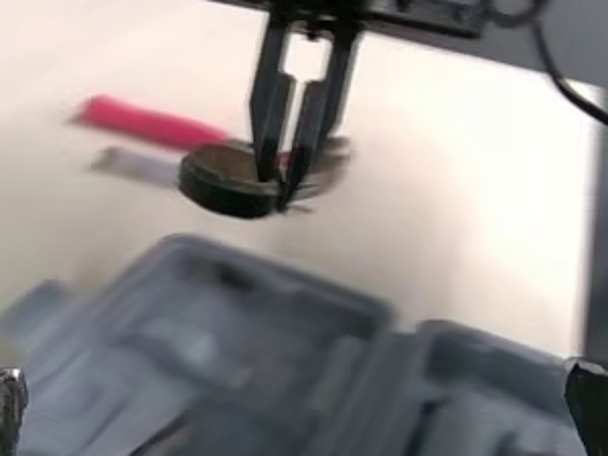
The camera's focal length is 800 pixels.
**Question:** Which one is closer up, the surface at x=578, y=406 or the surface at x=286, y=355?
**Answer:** the surface at x=578, y=406

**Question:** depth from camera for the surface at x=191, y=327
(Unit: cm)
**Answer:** about 32.9cm

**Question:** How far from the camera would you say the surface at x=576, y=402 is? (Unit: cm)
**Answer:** about 10.5cm

